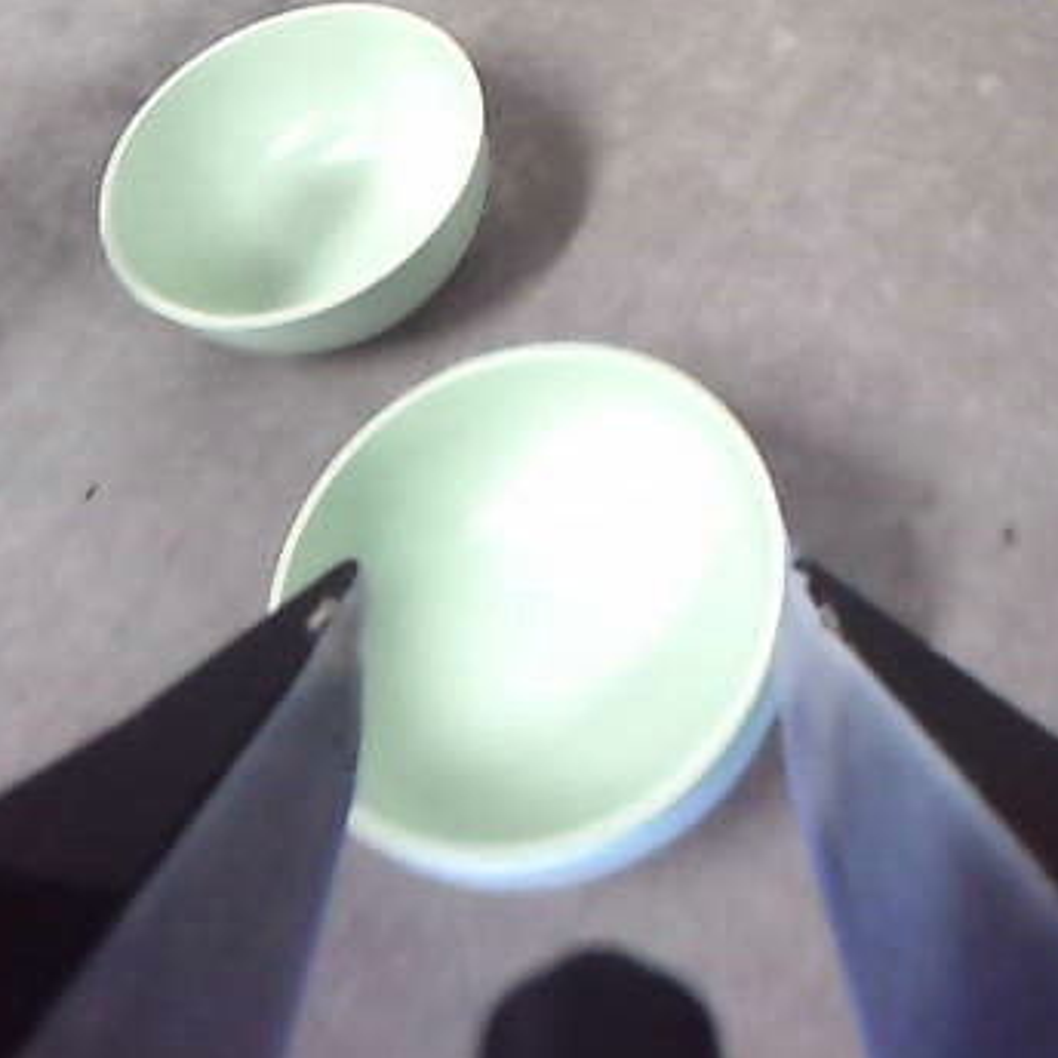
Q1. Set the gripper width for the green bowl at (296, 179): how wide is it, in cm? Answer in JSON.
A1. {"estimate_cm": 13.4}

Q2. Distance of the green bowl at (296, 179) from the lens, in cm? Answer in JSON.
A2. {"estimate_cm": 51.6}

